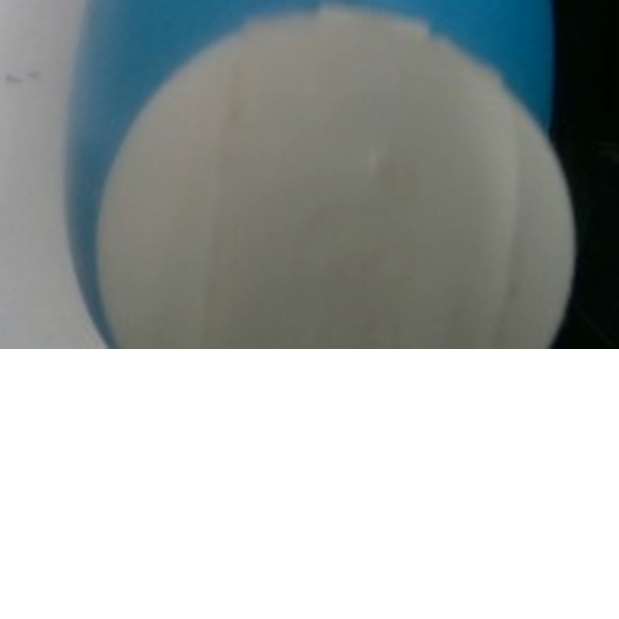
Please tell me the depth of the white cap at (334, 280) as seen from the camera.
0.062 meters
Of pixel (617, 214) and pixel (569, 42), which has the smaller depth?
Pixel (617, 214)
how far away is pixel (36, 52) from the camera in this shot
0.294 meters
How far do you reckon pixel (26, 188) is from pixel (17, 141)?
0.023 meters
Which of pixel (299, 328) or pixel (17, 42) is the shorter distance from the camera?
Pixel (299, 328)
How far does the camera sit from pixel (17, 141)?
0.301 meters
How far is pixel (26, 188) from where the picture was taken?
0.306 meters
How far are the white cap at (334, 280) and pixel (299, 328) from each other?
0.005 meters
